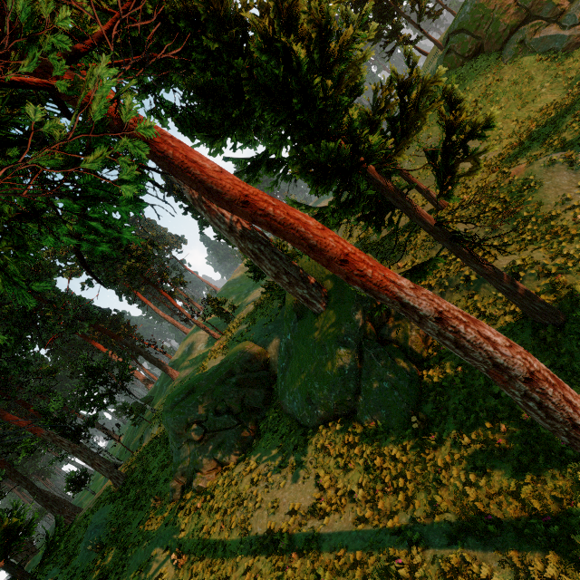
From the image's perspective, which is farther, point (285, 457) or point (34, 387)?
point (34, 387)

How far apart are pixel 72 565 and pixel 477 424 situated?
2580cm

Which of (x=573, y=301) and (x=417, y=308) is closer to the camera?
(x=417, y=308)

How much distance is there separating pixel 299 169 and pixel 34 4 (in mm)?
4950

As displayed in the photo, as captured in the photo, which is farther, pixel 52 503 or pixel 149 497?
pixel 52 503

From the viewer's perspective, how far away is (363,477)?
11133 mm

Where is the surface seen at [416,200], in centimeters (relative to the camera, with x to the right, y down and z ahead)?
(1174, -829, 2692)

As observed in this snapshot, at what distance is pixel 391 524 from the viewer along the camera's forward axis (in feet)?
29.3

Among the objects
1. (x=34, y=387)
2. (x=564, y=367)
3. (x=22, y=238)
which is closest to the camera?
(x=22, y=238)

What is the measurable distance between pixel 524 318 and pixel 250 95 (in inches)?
487

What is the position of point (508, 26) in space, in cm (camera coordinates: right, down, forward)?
(1811, -2179, 2400)

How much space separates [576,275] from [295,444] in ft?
45.2

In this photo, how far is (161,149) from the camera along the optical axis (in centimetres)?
445

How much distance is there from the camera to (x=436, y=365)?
12352 mm

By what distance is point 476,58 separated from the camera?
26.4 meters

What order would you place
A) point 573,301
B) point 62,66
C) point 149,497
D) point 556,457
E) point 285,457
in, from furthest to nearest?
1. point 149,497
2. point 285,457
3. point 573,301
4. point 556,457
5. point 62,66

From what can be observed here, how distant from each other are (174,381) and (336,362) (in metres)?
32.9

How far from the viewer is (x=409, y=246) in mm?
20469

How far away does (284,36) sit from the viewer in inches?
273

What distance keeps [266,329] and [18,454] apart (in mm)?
54928

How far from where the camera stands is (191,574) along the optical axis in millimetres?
12062

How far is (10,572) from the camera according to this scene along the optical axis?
13.4 metres

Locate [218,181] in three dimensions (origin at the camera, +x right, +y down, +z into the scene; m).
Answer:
(-1.08, -1.65, 4.41)
